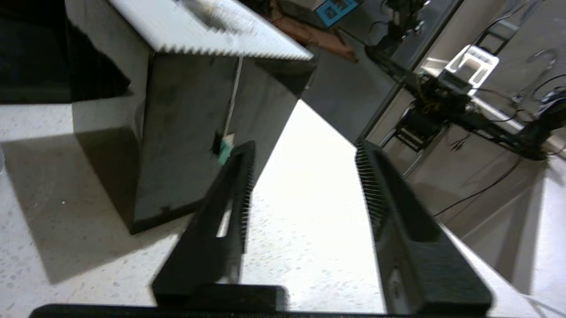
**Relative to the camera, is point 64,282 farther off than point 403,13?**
no

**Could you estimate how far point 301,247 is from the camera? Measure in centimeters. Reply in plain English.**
Depth: 28.1 centimetres.

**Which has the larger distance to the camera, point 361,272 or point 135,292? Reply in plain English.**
Point 361,272 is further away.

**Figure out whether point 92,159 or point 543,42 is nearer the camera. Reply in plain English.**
Closer: point 92,159

